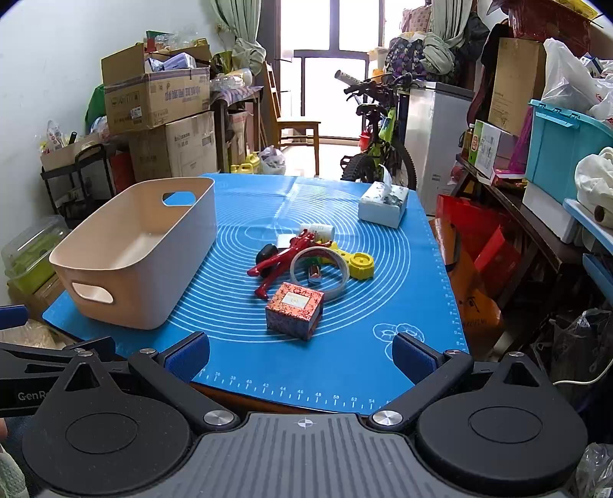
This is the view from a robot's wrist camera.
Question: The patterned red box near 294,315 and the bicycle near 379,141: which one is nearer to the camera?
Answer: patterned red box

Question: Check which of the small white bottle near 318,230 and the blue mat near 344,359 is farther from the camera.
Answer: small white bottle

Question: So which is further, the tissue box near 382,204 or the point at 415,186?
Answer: point at 415,186

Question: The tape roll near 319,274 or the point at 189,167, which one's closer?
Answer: tape roll near 319,274

